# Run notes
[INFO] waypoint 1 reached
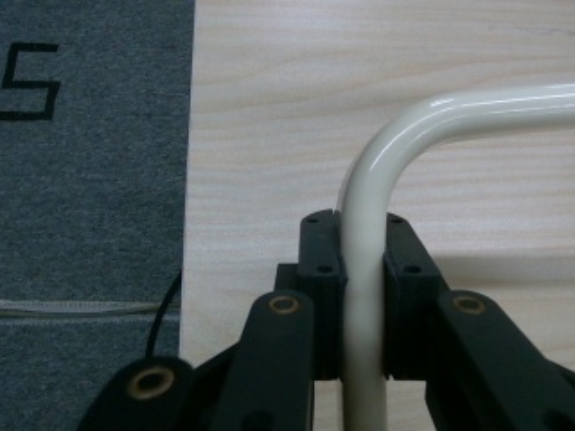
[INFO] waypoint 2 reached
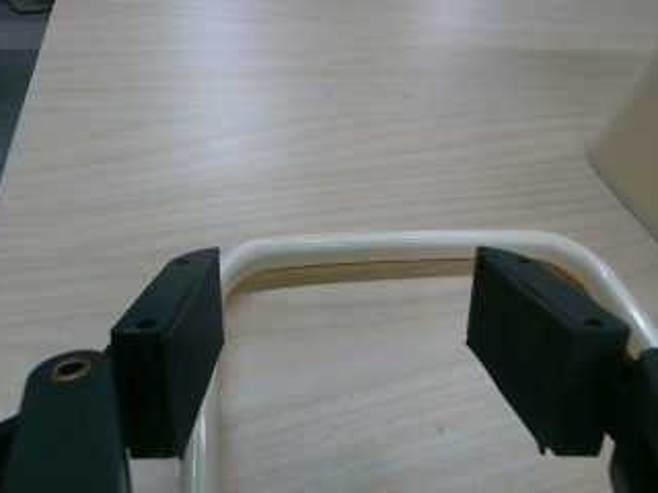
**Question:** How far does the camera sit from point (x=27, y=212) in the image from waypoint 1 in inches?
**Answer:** Roughly 32 in.

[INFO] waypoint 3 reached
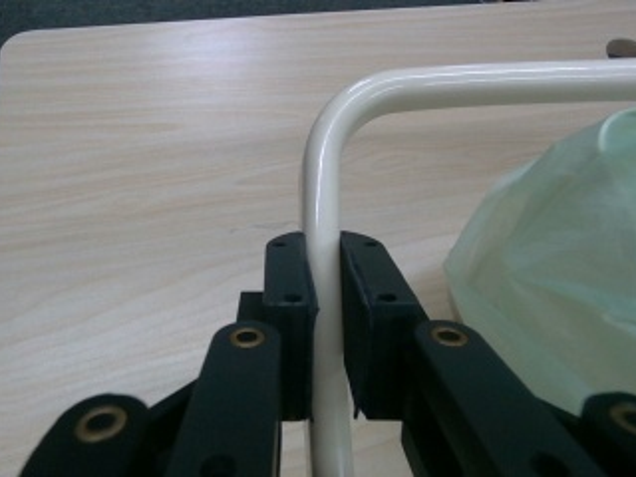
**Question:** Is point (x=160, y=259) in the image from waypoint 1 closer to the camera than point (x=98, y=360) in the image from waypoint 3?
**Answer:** No.

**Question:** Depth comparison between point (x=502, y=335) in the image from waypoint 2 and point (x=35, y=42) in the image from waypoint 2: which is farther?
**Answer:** Point (x=35, y=42) in the image from waypoint 2.

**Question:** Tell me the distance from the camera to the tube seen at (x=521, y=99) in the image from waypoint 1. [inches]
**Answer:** Roughly 3 in.

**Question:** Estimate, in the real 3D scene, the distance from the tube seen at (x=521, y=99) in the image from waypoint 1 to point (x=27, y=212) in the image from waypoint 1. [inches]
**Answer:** Roughly 36 in.

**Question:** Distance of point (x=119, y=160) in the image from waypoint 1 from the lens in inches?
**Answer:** Roughly 33 in.

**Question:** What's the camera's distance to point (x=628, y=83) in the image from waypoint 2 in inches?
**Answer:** Roughly 13 in.

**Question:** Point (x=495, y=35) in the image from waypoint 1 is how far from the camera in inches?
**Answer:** Roughly 8 in.

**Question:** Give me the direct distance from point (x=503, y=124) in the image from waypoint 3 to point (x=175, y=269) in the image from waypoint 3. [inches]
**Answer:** Roughly 11 in.

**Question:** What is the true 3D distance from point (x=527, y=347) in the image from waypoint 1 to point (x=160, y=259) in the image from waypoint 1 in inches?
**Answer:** Roughly 31 in.

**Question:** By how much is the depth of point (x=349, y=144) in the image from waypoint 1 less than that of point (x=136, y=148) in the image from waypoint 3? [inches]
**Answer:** 5 in.

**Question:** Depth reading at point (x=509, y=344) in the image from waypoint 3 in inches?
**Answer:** Roughly 7 in.

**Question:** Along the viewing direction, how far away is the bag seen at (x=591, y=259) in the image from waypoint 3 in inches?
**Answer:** Roughly 6 in.

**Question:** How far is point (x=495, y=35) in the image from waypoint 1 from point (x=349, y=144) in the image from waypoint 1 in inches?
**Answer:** Roughly 4 in.

